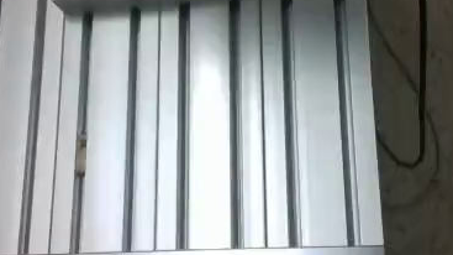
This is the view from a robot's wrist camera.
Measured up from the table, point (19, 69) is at 0 cm.
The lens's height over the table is 40 cm.
